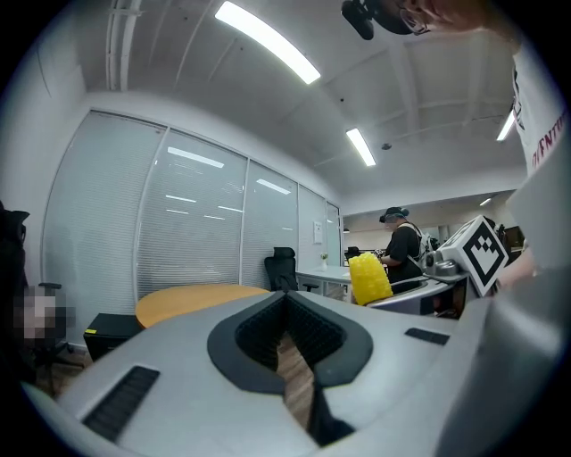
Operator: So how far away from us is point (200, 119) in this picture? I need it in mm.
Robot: 1274 mm
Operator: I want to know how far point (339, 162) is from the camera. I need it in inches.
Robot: 131 in
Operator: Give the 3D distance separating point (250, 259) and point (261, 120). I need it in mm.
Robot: 2351 mm
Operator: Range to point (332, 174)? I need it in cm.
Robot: 378 cm
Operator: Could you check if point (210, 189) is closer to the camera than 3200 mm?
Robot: yes
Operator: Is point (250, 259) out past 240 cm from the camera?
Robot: no
